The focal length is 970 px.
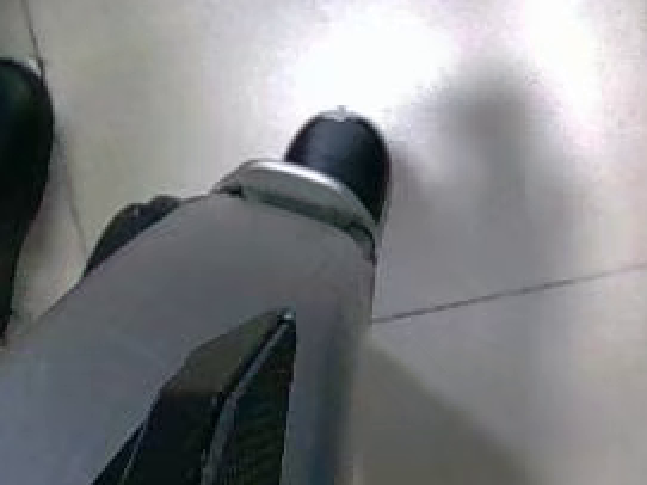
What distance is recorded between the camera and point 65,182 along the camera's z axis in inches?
25.71

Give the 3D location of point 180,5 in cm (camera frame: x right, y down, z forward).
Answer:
(-9.0, -15.0, 62.5)

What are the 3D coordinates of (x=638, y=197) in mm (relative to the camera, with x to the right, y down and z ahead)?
(205, -29, 610)

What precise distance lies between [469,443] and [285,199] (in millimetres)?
343

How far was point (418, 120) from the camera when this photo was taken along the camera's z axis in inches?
24.38

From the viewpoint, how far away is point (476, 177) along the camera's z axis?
621 mm

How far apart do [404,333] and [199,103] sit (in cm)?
20.0

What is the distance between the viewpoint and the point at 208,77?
630mm

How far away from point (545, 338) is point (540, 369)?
0.070 feet

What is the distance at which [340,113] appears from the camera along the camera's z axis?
0.621 meters

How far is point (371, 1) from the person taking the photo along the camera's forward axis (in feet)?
2.002

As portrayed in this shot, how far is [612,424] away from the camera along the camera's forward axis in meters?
0.634

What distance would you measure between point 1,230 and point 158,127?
116 mm

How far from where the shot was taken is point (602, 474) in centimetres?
64.0

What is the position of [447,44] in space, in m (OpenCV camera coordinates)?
(0.079, -0.126, 0.609)

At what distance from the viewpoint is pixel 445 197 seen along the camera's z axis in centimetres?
62.5

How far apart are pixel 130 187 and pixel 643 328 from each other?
350 mm

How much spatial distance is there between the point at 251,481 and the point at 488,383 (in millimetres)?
561
